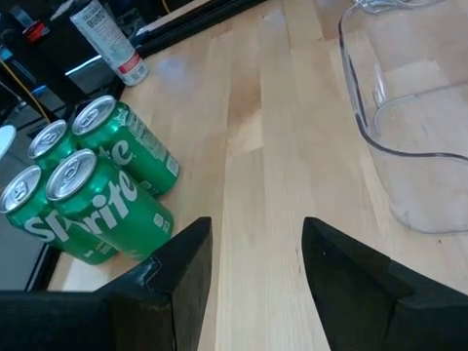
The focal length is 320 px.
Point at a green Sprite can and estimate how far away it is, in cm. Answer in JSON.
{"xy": [112, 132], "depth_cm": 31.4}
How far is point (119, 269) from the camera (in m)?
0.35
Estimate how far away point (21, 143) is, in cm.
330.5
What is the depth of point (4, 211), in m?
0.30
